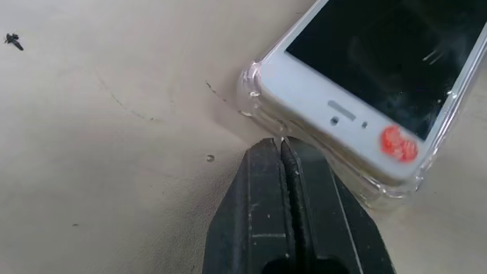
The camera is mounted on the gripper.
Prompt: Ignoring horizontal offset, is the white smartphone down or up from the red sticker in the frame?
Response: up

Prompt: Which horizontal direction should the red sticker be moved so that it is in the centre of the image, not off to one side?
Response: left

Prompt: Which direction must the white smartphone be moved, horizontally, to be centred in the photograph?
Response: left

